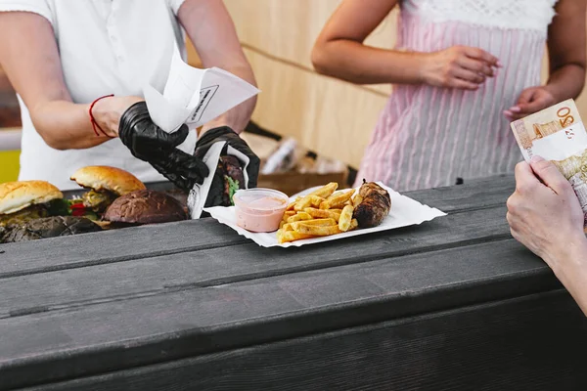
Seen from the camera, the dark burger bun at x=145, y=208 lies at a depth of 1.51 m.
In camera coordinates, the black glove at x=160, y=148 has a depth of 1.51 m.
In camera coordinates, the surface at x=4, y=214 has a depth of 1.49 m.
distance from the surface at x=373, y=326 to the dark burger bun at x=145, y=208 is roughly 0.37 m
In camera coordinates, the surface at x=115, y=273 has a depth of 1.35 m.
